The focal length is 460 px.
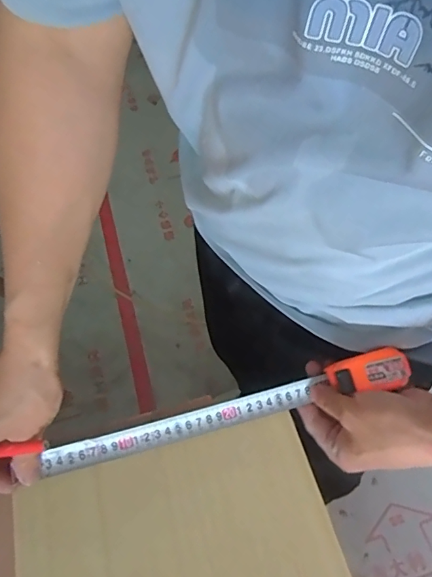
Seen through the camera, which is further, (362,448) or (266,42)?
(362,448)

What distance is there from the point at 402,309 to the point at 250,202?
6.35 inches

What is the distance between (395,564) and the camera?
1.032 m

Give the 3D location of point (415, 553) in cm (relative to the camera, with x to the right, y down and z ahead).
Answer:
(45.1, 59.8, 104.1)

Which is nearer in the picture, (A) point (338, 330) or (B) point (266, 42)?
(B) point (266, 42)

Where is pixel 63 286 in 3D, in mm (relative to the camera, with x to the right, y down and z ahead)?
(-122, -1, 366)

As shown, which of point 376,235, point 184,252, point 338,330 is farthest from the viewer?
point 184,252

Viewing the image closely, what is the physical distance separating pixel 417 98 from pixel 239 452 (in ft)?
1.096

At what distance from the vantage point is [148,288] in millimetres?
1405

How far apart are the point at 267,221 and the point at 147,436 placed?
0.769ft

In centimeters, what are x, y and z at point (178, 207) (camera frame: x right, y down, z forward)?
(-12.9, -27.6, 157.2)

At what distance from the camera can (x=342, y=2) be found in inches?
7.57

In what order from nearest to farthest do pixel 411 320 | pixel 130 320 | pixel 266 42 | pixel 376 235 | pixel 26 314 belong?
pixel 266 42
pixel 376 235
pixel 26 314
pixel 411 320
pixel 130 320

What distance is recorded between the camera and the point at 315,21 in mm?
201

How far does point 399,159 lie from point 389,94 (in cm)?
3.0

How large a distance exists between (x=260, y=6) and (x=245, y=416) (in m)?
0.340

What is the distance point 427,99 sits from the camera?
20.1 centimetres

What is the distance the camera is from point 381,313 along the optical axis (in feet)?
1.269

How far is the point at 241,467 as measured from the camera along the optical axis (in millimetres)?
425

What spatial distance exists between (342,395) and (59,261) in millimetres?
267

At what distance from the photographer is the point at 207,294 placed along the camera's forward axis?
0.686m

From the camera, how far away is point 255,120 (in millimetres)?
271
